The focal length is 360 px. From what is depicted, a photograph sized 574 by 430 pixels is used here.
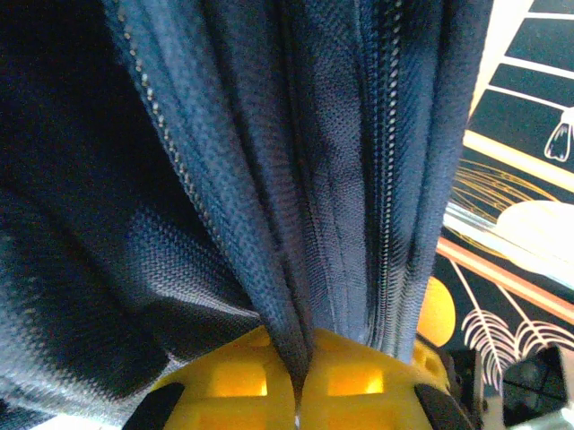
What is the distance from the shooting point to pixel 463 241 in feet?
2.92

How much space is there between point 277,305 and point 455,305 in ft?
2.89

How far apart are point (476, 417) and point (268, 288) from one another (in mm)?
218

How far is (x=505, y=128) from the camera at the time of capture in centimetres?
62.5

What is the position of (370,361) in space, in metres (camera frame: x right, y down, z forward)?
(0.017, 0.029, 0.072)

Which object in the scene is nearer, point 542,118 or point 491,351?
point 542,118

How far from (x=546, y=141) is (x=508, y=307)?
40.7cm

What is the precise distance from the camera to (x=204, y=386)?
0.06 metres

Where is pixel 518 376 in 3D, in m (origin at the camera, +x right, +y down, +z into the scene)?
(0.134, 0.092, 0.202)

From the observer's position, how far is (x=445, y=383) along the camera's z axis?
21.6cm

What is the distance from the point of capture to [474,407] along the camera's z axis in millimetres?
217

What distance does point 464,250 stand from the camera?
879 millimetres

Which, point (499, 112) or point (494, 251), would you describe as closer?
point (499, 112)

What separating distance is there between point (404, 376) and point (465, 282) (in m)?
0.89

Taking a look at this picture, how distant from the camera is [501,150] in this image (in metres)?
0.67

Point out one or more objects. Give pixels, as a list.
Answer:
- zipper track [388,225]

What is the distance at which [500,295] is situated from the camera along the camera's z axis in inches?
32.54

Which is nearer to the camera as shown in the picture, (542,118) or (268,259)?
(268,259)
